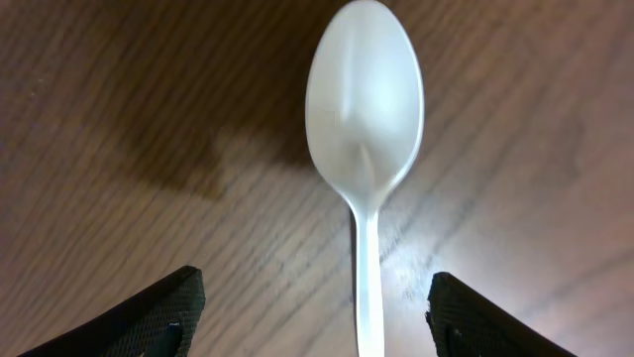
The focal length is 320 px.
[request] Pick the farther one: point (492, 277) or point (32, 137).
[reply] point (492, 277)
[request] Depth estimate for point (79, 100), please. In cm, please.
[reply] 10.7 centimeters
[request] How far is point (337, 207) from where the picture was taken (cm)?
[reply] 12.2 centimeters
